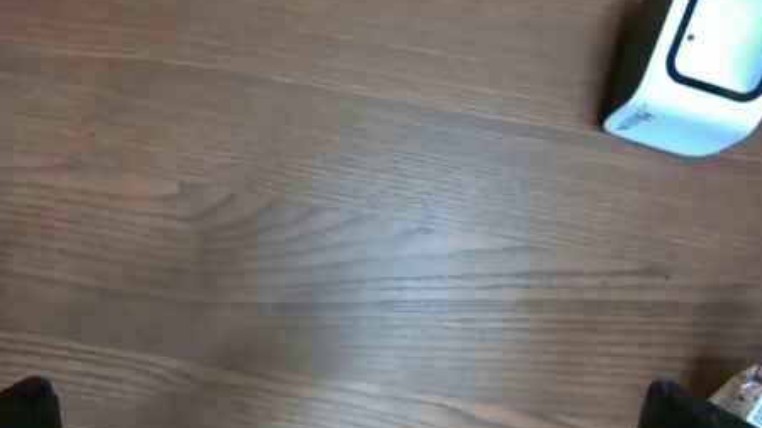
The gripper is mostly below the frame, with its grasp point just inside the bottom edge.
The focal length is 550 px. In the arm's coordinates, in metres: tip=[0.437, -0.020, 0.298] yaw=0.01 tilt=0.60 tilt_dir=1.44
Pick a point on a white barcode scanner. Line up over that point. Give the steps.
White barcode scanner: pixel (715, 29)
Where the gripper would land: (298, 321)
Error right in the picture ≈ 0.271 m
Error up in the picture ≈ 0.194 m
Picture right, in the arm's axes = (cos(yaw), sin(yaw)) = (cos(0.01), sin(0.01)) = (1.000, 0.010)
Picture up, in the arm's axes = (-sin(yaw), cos(yaw)) = (-0.010, 1.000)
Move = error right × picture right + error up × picture up = 0.271 × (1.000, 0.010) + 0.194 × (-0.010, 1.000) = (0.269, 0.197) m
Goal = tip + move = (0.437, -0.020) + (0.269, 0.197) = (0.706, 0.177) m
Length of the move = √(0.269² + 0.197²) = 0.333 m
Lined up to begin with (within 0.02 m)? 0.333 ≥ 0.02, so no
